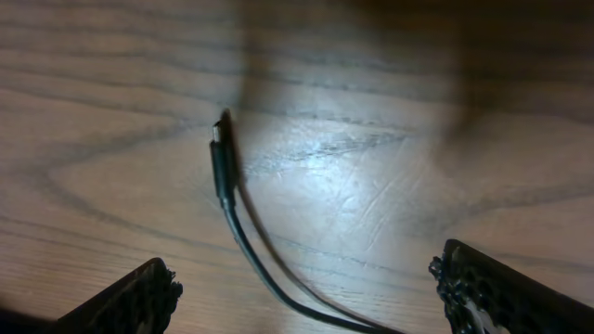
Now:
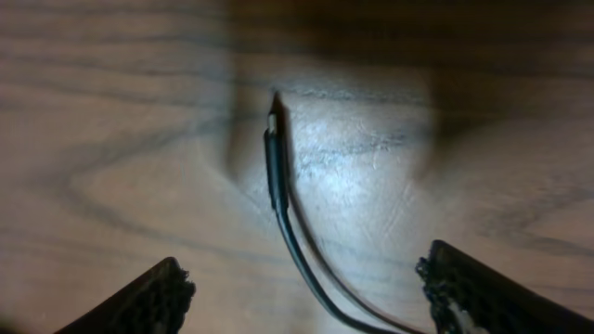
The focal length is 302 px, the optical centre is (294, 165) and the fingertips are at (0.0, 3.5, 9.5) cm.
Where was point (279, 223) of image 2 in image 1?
[228, 220]
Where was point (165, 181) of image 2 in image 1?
[135, 177]
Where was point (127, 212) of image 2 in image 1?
[102, 204]
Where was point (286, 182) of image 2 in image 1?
[234, 182]
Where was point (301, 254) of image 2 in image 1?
[252, 250]
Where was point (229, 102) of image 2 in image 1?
[183, 111]
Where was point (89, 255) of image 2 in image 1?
[69, 240]
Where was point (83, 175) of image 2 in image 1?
[59, 170]
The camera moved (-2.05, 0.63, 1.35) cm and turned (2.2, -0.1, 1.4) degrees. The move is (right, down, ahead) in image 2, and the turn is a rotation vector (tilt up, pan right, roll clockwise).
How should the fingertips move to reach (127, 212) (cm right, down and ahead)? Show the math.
In image 1: (102, 204)
Lens distortion: small
With the camera's turn undone = (102, 204) rotated by (-2.2, 0.1, -1.4) degrees = (103, 221)
Parallax in x = 103 - 127 = -24 px
Pixels from centre = 103 - 294 = -191 px
Depth = (focal length * move right - pixels from centre * move ahead) / parallax = (302 * (-2.05) - (-191) * 1.35) / (-24) = (-619.1 - (-257.85)) / (-24) = -361.25 / (-24) = 15.1 cm
Right of the camera = (x - centre x) * depth / focal length = (127 - 294) * 15.1 / 302 = -8.3 cm
Down from the camera = (y - centre y) * depth / focal length = (212 - 165) * 15.1 / 302 = 2.3 cm
From the fingertips = (right, down, depth) - fingertips = (-8.3, 2.3, 15.1) - (0.0, 3.5, 9.5) = (-8.3, -1.2, 5.6) cm
If I closed now, would that point be between the fingertips? no
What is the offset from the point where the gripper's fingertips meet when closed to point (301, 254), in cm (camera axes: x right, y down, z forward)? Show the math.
In image 1: (252, 250)
Lens distortion: small
With the camera's turn undone = (252, 250) rotated by (-2.2, 0.1, -1.4) degrees = (254, 264)
Parallax in x = 254 - 301 = -47 px
Pixels from centre = 254 - 294 = -40 px
Depth = (focal length * move right - pixels from centre * move ahead) / parallax = (302 * (-2.05) - (-40) * 1.35) / (-47) = (-619.1 - (-54)) / (-47) = -565.1 / (-47) = 12.0 cm
Right of the camera = (x - centre x) * depth / focal length = (301 - 294) * 12.0 / 302 = 0.3 cm
Down from the camera = (y - centre y) * depth / focal length = (254 - 165) * 12.0 / 302 = 3.5 cm
From the fingertips = (right, down, depth) - fingertips = (0.3, 3.5, 12.0) - (0.0, 3.5, 9.5) = (0.3, 0.0, 2.5) cm
If I closed now, would that point be between the fingertips? no
